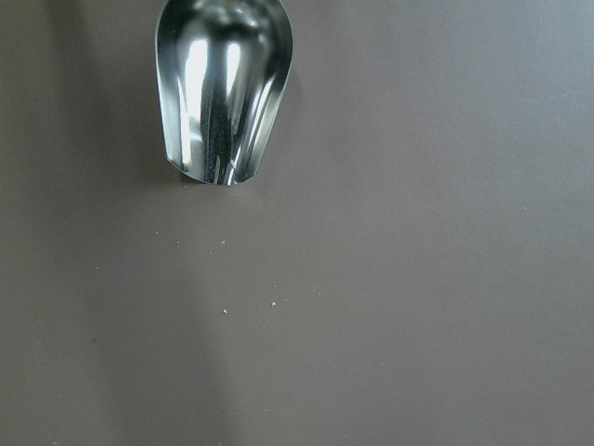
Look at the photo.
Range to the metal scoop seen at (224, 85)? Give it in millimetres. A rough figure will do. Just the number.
314
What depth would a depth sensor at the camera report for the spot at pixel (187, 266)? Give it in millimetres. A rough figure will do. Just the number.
340
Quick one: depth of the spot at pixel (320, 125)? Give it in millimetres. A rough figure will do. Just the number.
340
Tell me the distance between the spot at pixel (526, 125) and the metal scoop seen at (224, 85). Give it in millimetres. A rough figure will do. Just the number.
243
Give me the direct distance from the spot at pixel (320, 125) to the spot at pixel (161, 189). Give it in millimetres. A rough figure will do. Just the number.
135
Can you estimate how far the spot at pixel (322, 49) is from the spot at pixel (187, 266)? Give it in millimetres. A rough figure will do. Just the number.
201
